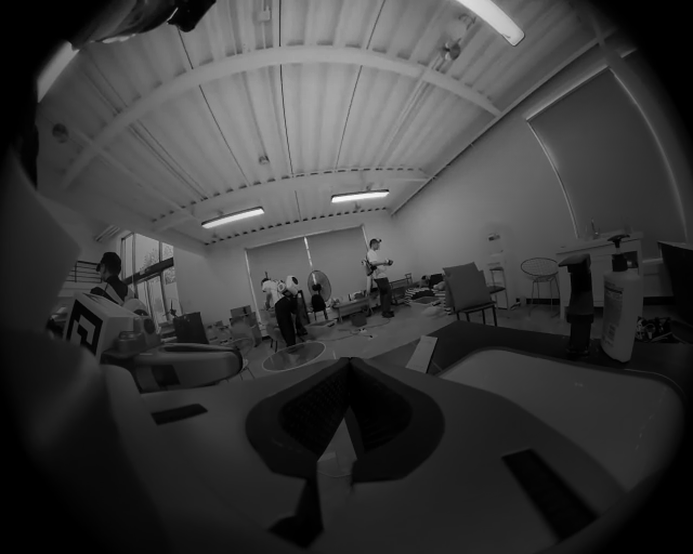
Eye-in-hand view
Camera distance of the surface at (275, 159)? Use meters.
Depth: 1.97 m.
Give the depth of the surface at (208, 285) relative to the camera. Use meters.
Roughly 3.82 m from the viewpoint.
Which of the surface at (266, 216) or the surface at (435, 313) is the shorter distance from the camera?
Going with the surface at (435, 313).
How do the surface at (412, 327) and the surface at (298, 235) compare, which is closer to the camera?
The surface at (412, 327) is the nearer one.
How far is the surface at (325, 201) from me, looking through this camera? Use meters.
It's about 3.70 m away.
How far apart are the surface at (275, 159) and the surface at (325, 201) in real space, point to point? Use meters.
roughly 1.80 m
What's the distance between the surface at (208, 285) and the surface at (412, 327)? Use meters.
Roughly 5.26 m.
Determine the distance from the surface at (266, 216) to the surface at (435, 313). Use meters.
Around 4.27 m, point to point.
